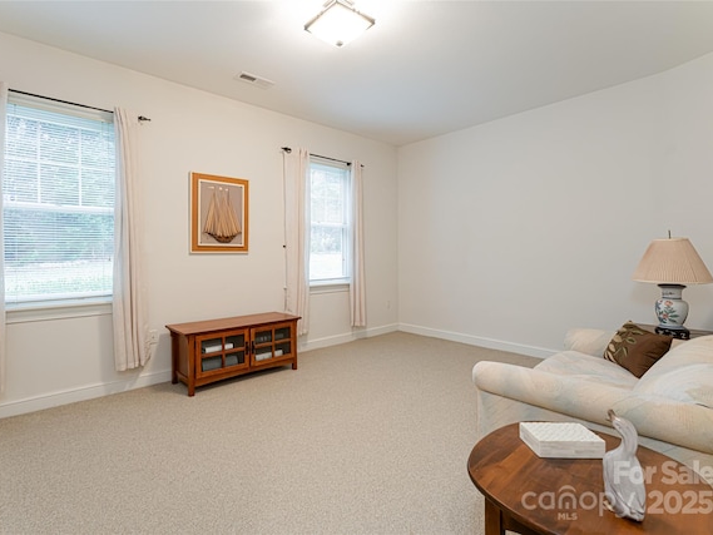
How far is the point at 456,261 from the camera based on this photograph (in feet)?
16.4

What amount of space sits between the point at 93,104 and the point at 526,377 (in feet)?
12.0

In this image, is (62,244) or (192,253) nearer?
(62,244)

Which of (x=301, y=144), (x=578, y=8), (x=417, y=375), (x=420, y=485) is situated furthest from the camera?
(x=301, y=144)

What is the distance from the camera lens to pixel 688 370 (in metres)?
1.58

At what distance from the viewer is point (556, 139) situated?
13.4ft

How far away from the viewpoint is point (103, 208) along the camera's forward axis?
10.00 feet

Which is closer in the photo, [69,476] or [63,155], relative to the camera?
[69,476]

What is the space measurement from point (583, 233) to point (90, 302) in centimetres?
462

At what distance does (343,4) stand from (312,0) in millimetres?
219

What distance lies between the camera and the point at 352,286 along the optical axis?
492 cm

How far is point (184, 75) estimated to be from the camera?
3.31m

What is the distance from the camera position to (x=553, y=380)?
164cm

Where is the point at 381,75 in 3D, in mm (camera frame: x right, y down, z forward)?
(220, -1718, 3377)

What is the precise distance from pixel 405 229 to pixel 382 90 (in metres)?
2.28

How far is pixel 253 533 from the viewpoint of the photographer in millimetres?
1567

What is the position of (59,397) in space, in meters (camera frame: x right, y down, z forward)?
(-2.31, 1.01, 2.83)

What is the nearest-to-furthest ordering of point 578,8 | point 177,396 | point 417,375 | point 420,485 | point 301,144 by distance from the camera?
1. point 420,485
2. point 578,8
3. point 177,396
4. point 417,375
5. point 301,144

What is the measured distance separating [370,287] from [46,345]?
11.8ft

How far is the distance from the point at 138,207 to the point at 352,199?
8.48 ft

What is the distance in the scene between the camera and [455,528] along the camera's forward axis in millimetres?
1616

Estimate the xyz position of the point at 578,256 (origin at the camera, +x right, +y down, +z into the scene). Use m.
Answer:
(2.28, -0.12, 3.97)

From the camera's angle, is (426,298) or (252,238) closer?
(252,238)
